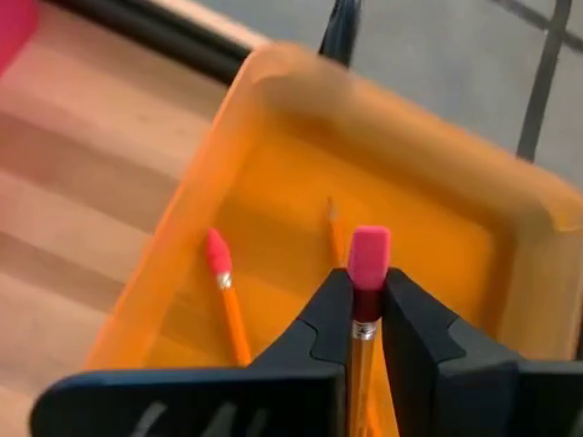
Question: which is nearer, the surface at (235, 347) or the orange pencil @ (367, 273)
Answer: the orange pencil @ (367, 273)

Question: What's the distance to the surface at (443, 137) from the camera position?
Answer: about 20.3 centimeters

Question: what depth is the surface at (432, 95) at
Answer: about 124.4 centimeters

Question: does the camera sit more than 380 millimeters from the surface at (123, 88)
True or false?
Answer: false

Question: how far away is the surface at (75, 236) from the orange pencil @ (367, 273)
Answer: about 16.8 centimeters

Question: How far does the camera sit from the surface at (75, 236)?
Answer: about 20.9 centimeters

